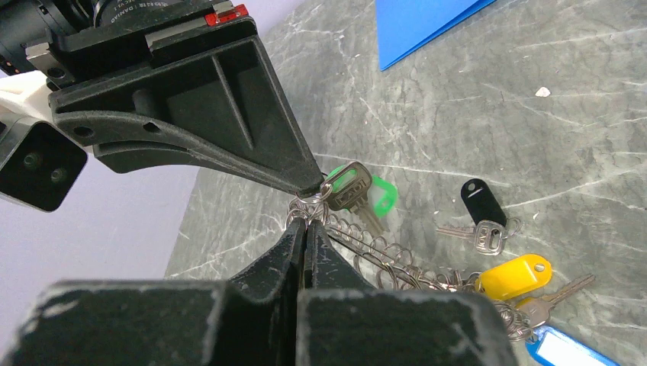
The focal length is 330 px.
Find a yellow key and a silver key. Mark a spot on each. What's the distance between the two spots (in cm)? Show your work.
Yellow key: at (524, 274), depth ≈ 21.5 cm
Silver key: at (538, 306), depth ≈ 20.4 cm
Gap across the image ≈ 1.8 cm
Depth gap = 21.5 - 20.4 = 1.1 cm
Distance = √(gap across the image² + depth gap²) = √(1.8² + 1.1²) = 2.1 cm
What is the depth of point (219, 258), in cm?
50.4
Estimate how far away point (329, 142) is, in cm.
42.6
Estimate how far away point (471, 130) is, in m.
0.29
